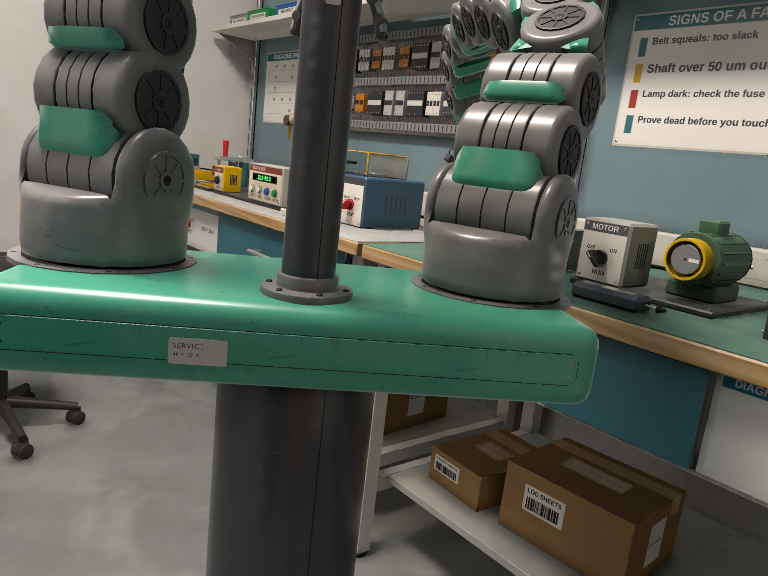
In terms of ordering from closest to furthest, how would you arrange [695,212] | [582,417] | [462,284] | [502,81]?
[462,284], [502,81], [582,417], [695,212]

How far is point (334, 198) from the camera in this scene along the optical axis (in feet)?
1.895

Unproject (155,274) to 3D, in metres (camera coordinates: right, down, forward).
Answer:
(-0.224, -0.013, 0.620)

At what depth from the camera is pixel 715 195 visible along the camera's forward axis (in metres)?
1.542

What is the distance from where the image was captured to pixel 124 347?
54.2cm

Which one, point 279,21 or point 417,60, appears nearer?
point 417,60

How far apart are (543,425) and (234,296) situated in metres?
1.652

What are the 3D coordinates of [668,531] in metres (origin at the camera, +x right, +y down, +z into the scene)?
(0.605, 0.518, 1.344)

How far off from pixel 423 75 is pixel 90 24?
184.3 centimetres

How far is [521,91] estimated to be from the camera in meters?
0.697

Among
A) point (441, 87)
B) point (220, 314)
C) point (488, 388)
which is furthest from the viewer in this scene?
point (441, 87)

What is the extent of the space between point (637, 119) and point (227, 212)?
1.229 m

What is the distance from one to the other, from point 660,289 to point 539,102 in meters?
0.660

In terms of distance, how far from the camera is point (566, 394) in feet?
1.986

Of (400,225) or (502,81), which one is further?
(400,225)

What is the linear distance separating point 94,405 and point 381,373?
6.720 feet

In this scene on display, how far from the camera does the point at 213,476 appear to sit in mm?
667

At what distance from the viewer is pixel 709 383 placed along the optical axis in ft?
2.926

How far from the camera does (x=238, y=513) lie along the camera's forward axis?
63.5 centimetres

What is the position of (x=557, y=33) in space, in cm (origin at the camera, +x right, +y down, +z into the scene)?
(19.8, -29.1, 72.2)

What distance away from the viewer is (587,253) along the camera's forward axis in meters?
1.171

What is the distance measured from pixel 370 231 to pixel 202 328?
3.830ft

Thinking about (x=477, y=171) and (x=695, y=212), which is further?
(x=695, y=212)
